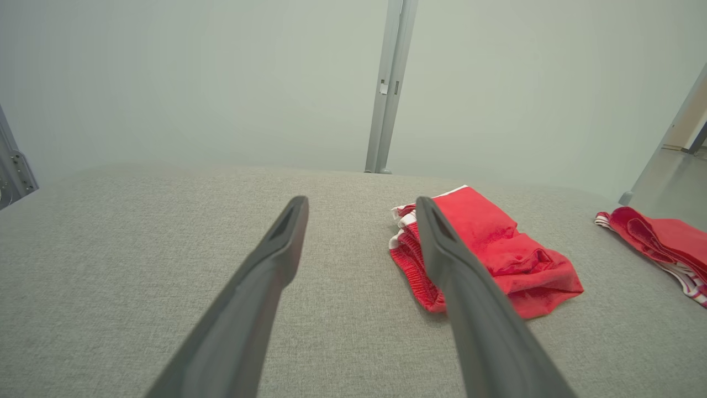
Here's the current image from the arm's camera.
1. Which one is less deep in the scene, the spot at 305,355 or the spot at 77,86?
The spot at 305,355.
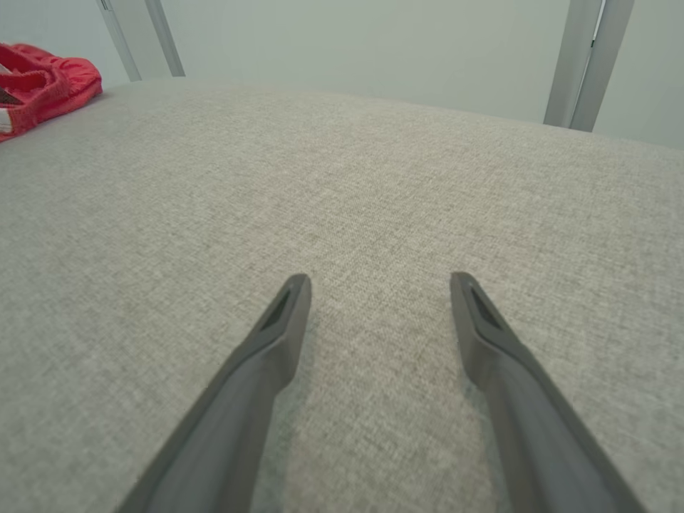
2. Which one is less deep in the scene, the spot at 36,206 or the spot at 117,358?
The spot at 117,358.
